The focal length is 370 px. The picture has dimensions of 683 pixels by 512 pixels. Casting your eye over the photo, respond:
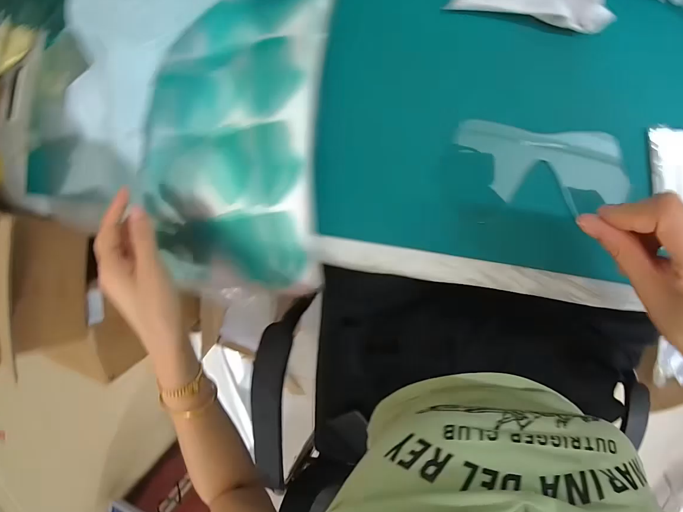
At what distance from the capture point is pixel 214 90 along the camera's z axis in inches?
10.79

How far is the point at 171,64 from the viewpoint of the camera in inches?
11.07

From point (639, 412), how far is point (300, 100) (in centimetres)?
54.6

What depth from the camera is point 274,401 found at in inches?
17.73

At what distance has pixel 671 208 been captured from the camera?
0.359 ft

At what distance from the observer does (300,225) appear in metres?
0.28

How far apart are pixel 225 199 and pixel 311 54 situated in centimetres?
13.5

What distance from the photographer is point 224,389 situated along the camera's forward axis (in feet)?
3.59

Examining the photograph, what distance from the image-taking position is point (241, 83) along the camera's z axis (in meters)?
0.27

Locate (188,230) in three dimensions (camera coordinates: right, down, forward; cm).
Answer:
(-14.5, -2.3, 32.2)

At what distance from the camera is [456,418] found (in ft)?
0.76

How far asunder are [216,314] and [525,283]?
0.87 meters

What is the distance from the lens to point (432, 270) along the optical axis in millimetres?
280

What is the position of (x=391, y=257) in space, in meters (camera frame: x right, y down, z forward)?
(0.039, 0.001, 0.285)

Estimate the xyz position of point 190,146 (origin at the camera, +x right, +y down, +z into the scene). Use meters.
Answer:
(-0.135, -0.094, 0.292)
